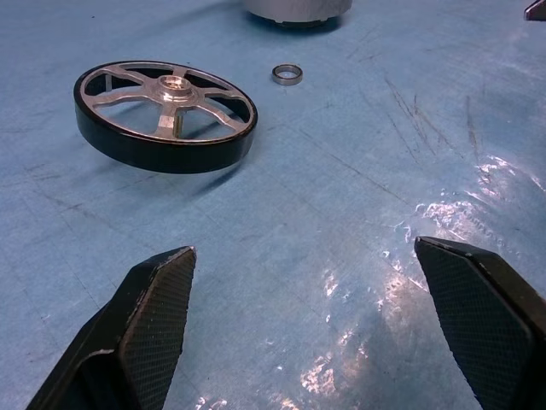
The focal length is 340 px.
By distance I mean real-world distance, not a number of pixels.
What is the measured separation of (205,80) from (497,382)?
0.591 feet

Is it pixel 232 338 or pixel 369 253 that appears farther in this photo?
pixel 369 253

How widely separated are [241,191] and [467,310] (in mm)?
103

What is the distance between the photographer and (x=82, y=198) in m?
0.148

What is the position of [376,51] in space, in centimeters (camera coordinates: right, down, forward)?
(7.5, -11.4, 24.2)

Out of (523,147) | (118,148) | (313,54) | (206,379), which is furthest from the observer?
(313,54)

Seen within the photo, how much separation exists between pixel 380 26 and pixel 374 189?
0.179 m

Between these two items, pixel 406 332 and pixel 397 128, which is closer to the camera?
pixel 406 332

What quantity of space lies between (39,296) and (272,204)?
0.096 m

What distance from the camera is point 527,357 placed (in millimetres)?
60

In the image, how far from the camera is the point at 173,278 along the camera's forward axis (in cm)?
8.7

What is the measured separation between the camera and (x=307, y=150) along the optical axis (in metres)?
0.175

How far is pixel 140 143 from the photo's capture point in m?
0.132

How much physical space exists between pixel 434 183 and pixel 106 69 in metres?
0.169

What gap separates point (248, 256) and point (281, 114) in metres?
0.096

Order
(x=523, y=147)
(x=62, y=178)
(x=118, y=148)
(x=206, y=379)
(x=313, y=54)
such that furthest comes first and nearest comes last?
(x=313, y=54), (x=523, y=147), (x=62, y=178), (x=118, y=148), (x=206, y=379)

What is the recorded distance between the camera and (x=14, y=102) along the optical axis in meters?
0.186

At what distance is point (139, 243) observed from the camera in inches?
5.32

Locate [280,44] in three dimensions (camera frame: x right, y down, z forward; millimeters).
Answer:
(5, -119, 242)

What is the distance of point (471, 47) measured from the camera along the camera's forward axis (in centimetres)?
25.5

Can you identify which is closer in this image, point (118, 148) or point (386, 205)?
point (118, 148)

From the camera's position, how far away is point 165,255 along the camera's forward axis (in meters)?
0.091

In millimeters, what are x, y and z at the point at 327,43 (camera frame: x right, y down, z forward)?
(40, -122, 247)
